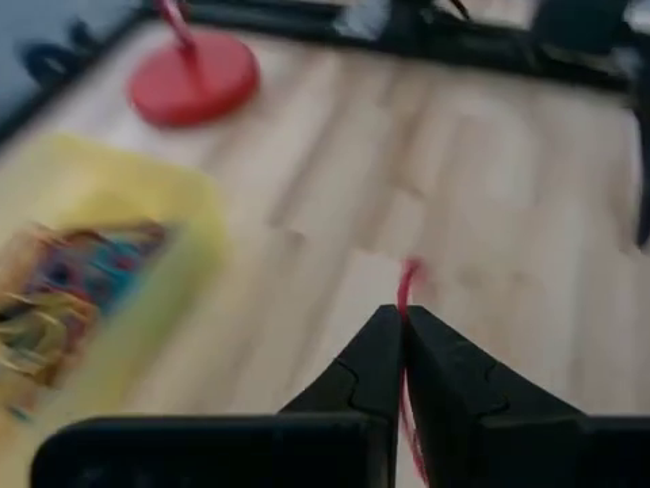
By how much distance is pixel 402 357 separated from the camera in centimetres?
8.3

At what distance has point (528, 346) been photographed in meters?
0.31

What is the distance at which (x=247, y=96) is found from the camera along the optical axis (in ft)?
1.64

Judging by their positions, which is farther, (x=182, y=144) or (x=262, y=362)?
(x=182, y=144)

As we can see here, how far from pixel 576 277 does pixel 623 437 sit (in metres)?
0.35

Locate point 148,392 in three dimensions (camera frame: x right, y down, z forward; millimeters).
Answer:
(-125, 105, 320)

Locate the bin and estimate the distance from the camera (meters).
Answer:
(183, 222), 0.400 meters

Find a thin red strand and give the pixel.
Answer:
(408,433)

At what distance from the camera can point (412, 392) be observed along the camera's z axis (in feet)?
0.30

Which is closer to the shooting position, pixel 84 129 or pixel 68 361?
pixel 68 361

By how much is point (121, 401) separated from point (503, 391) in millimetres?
319

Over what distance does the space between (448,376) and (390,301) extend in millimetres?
276

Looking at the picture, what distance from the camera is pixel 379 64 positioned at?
52.0 centimetres

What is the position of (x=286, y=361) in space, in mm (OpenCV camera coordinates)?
(-27, 85, 322)

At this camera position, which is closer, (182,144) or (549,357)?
(549,357)

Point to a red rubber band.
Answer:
[408, 282]

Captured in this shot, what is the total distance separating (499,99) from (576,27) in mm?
298

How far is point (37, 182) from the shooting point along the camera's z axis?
1.411 feet

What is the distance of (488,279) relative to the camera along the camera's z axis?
342mm

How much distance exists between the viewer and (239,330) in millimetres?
341
